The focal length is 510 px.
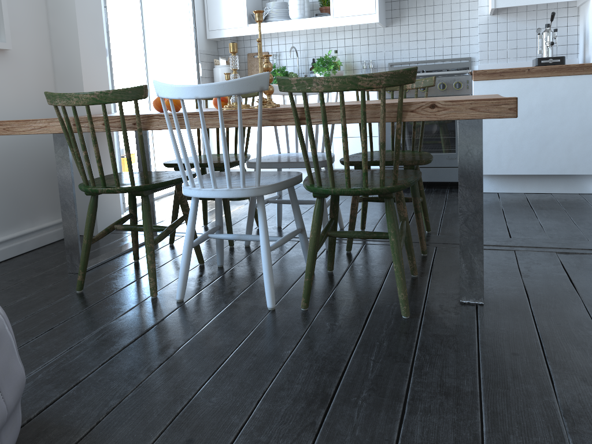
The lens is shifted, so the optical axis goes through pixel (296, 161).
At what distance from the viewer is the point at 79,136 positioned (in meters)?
1.96

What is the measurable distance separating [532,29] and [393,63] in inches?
44.5

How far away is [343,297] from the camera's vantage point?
191cm

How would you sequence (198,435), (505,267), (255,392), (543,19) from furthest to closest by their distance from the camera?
1. (543,19)
2. (505,267)
3. (255,392)
4. (198,435)

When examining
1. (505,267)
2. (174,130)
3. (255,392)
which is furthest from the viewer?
(174,130)

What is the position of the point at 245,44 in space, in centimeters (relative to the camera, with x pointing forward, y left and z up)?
(495, 49, 113)

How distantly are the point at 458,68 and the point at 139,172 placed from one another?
2.53 m

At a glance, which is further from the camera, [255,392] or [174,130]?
[174,130]

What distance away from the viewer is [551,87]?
3.41 m

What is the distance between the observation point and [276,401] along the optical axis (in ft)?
4.16

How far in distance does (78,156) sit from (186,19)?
42.4 feet

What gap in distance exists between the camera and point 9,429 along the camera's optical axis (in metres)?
1.05

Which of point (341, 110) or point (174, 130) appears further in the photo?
point (174, 130)

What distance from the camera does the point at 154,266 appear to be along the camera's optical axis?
2008 mm

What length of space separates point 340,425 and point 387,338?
0.44 metres

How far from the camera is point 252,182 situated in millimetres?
1914

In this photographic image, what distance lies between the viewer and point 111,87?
3.27 m

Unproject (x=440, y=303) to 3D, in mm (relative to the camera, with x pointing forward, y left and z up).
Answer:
(1811, -515, -505)

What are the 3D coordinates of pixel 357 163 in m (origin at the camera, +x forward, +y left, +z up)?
(2.38, -0.29, -0.01)

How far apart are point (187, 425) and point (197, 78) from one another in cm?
346

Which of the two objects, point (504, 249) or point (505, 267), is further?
point (504, 249)

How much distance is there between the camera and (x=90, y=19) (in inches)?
117

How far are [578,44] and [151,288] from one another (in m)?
3.64
